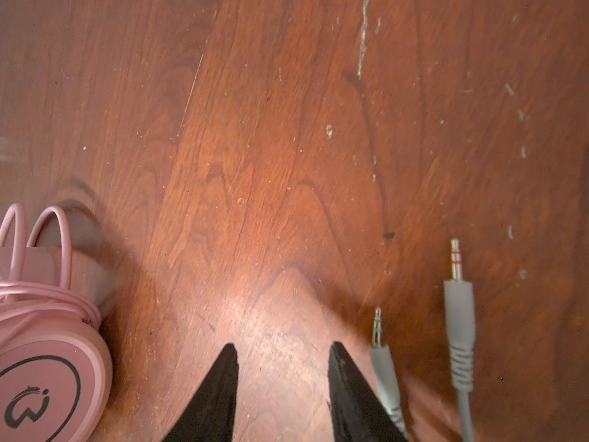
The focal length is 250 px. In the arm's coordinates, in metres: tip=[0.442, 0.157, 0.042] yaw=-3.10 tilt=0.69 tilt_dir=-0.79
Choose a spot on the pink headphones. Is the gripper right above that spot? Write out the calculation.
Pink headphones: pixel (28, 373)
Going straight down, the gripper lands at: (310, 326)
Error right in the image ≈ -0.168 m
Error up in the image ≈ -0.042 m
Image right, in the arm's axes = (cos(yaw), sin(yaw)) = (cos(-3.10), sin(-3.10)) = (-0.999, -0.042)
Image up, in the arm's axes = (-sin(yaw), cos(yaw)) = (0.042, -0.999)
Move = error right * image right + error up * image up = -0.168 * (-0.999, -0.042) + (-0.042) * (0.042, -0.999) = (0.166, 0.049) m
Target = tip + move = (0.442, 0.157) + (0.166, 0.049) = (0.608, 0.206) m
Distance to move = sqrt(0.166^2 + 0.049^2) = 0.173 m
Lined up (within 0.02 m)? 0.173 >= 0.02, so no
